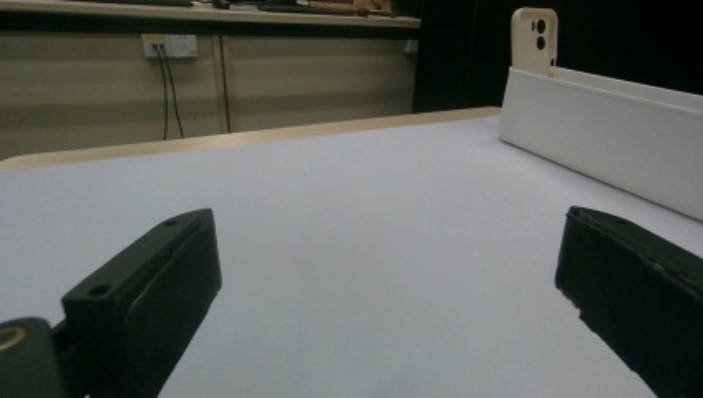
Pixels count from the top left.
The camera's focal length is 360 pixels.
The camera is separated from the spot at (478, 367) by 0.18 m.
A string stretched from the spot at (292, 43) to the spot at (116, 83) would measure 0.66 m.
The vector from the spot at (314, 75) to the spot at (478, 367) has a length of 1.56 m.
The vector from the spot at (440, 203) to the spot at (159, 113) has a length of 1.30 m.
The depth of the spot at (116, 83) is 1.21 m.
